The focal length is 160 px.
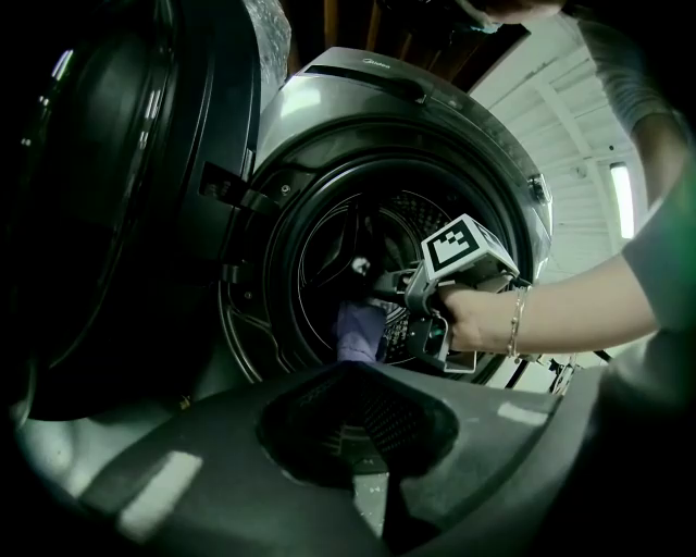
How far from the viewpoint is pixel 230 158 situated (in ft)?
0.326

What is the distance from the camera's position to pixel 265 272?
0.190 meters

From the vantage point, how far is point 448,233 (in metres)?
0.168

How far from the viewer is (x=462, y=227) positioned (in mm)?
155

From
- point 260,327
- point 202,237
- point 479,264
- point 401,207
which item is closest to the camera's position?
point 202,237

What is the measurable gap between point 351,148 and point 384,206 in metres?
0.484

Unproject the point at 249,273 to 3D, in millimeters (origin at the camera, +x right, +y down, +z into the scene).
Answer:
(-116, -10, 177)

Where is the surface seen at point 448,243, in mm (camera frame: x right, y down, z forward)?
(112, -43, 162)

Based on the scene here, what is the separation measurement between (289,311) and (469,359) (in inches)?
9.21

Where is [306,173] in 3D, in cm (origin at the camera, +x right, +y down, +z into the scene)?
(-4.9, -12.7, 16.8)

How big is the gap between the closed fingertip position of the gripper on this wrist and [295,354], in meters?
0.133

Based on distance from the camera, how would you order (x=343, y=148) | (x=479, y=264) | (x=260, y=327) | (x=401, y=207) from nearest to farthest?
1. (x=479, y=264)
2. (x=343, y=148)
3. (x=260, y=327)
4. (x=401, y=207)

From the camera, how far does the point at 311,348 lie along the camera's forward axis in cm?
21.5

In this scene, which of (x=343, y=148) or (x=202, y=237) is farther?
(x=343, y=148)

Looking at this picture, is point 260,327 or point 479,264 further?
point 260,327

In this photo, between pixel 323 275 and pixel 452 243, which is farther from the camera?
pixel 323 275

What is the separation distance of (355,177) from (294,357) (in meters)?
0.243

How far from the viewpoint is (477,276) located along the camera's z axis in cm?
15.5

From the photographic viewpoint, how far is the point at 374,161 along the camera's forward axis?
170 mm

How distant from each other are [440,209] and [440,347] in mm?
244

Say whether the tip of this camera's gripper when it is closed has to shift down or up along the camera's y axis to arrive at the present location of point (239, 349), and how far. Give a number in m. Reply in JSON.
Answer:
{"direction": "down", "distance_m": 0.038}

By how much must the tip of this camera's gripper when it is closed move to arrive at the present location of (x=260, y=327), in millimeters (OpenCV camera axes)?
(-123, 8, 87)

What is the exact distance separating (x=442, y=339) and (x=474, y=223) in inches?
5.25

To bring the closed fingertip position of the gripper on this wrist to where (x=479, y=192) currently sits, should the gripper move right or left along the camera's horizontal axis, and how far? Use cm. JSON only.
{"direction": "right", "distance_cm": 18.5}

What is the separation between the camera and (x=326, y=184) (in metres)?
0.172

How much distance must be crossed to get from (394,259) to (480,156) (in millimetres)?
473

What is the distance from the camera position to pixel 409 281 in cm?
19.8
